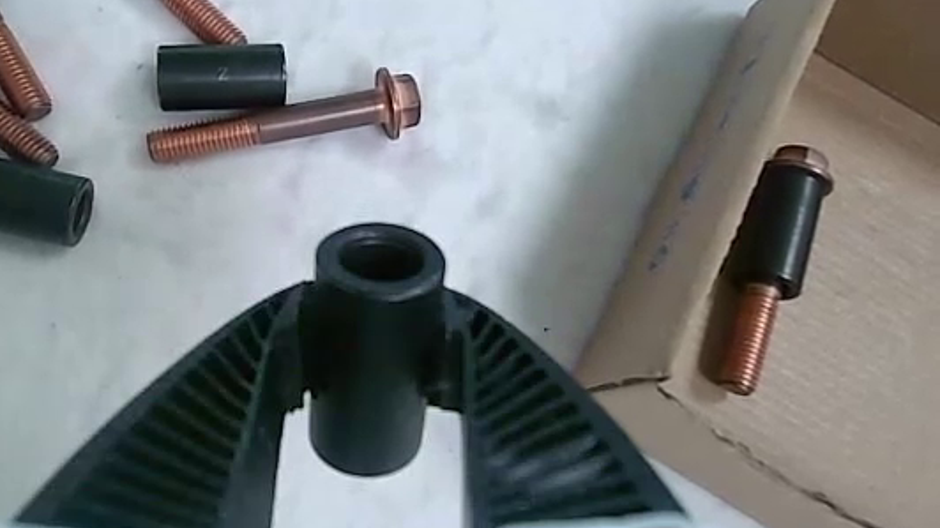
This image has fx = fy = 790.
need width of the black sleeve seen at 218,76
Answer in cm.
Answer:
1.6 cm
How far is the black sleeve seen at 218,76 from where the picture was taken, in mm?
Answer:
204 mm
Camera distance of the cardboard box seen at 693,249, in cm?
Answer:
18.5 cm
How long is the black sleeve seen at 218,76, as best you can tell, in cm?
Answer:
3.2 cm
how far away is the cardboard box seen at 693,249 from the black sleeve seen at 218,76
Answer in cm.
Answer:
12.4 cm
